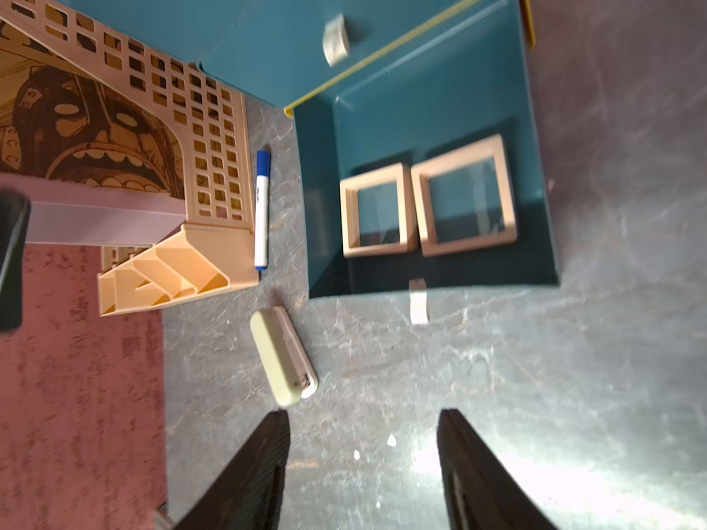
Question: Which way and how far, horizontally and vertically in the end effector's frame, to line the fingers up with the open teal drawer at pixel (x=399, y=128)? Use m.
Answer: 0.036 metres right; 0.067 metres up.

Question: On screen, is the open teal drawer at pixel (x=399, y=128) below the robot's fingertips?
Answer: No.

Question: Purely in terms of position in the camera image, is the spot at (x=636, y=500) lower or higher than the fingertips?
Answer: Lower.

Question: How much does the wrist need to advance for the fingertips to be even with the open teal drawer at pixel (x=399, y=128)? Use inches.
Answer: 9.0 inches.

